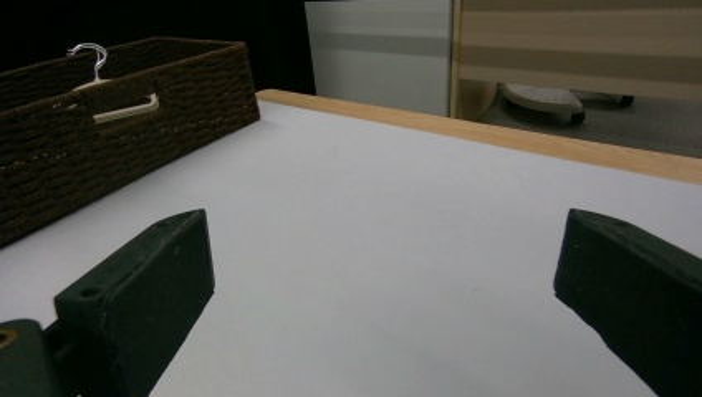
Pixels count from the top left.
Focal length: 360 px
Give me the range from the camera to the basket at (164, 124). Roughly 18.2 in
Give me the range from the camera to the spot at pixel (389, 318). Roughly 9.9 in
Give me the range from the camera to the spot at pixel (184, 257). Roughly 3.1 in
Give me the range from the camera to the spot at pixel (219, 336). Roughly 10.0 in
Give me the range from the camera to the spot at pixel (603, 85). Roughly 47.6 in
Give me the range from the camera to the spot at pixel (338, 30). Roughly 64.8 in
